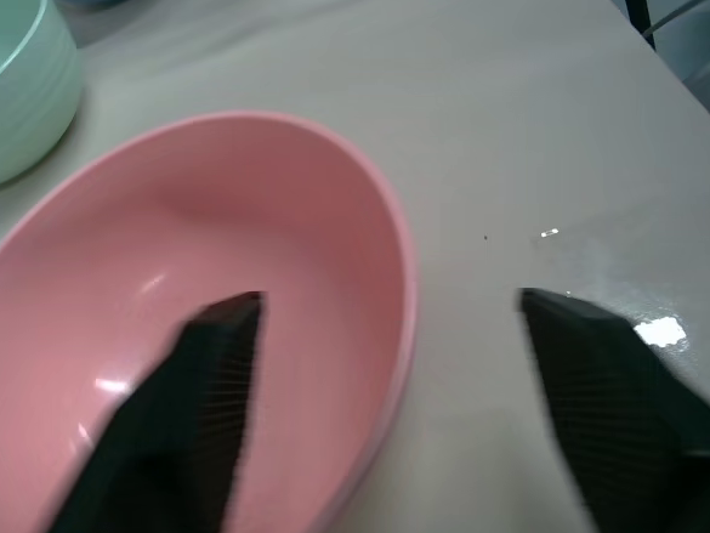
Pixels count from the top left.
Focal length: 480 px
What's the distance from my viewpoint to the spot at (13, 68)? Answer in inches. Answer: roughly 9.0 inches
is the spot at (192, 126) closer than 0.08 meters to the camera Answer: no
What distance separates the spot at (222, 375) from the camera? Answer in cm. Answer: roughly 7.1 centimeters
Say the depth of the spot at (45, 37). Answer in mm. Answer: roughly 243 millimeters
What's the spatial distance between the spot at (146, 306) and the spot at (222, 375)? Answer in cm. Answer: roughly 12.5 centimeters
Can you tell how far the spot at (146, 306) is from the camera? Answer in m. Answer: roughly 0.181 meters
